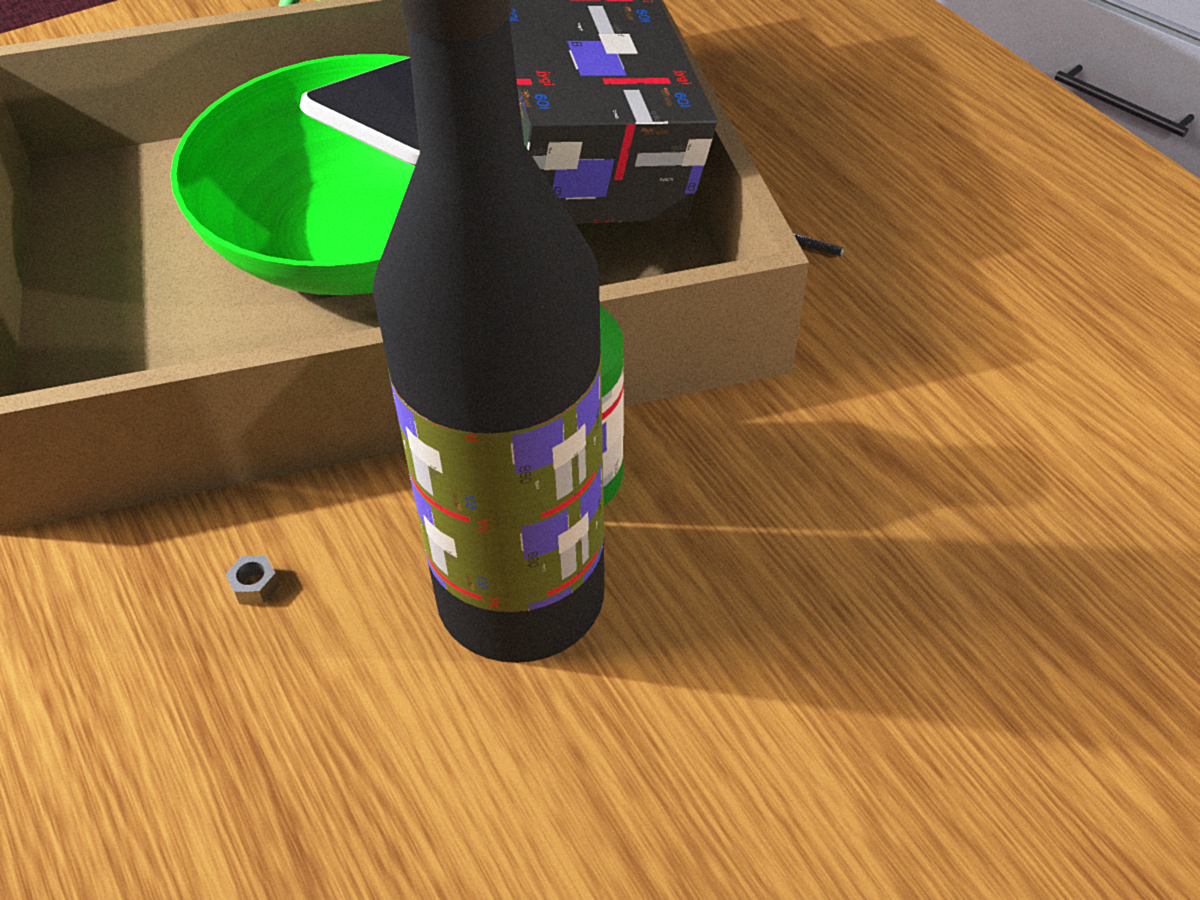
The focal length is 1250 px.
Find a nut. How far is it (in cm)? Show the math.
Position in the image: (248, 570)
Edges: (241, 556), (264, 602)
Span in the image = √((264 − 241)² + (602 − 556)²) = 51 px
Actual span ≈ 2.4 cm
Depth = focal length × actual span / span in the image = 1250 × 2.4 / 51 = 58.8 cm
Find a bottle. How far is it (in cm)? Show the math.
Position in the image: (493, 352)
Edges: (381, 333), (599, 328)
Span in the image = √((599 − 381)² + (333 − 328)²) = 218 px
Actual span ≈ 7.2 cm
Depth = focal length × actual span / span in the image = 1250 × 7.2 / 218 = 41.3 cm
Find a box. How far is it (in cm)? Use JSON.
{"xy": [610, 107], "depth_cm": 60.2}
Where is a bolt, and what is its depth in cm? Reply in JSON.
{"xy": [819, 245], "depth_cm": 70.1}
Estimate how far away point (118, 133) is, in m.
0.767
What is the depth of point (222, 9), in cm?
88.3
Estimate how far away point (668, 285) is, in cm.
57.9
